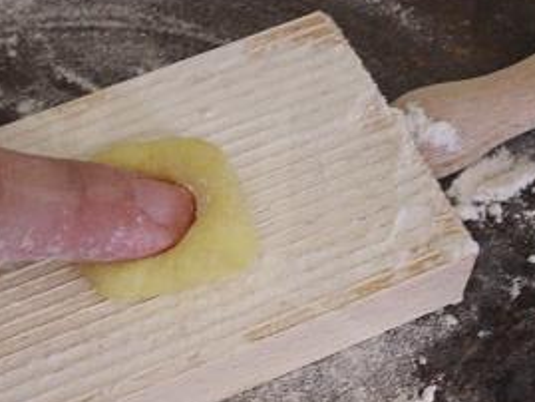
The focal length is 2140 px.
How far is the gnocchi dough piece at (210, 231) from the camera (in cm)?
39.2
